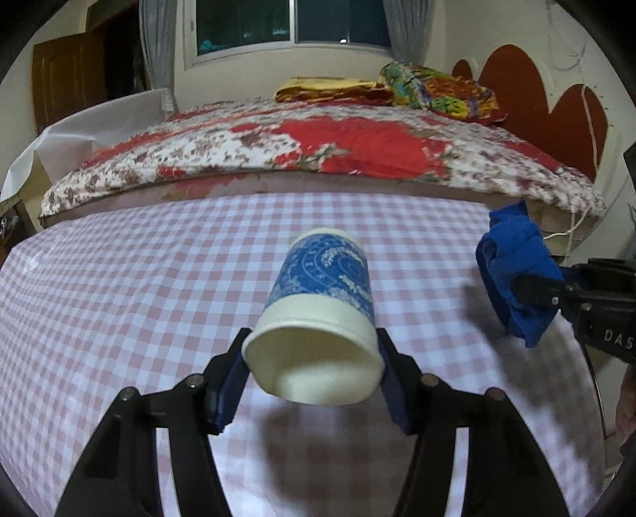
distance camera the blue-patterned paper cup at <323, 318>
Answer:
8.3 centimeters
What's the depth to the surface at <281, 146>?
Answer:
37.8 centimeters
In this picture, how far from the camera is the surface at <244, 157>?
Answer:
37.2 centimeters
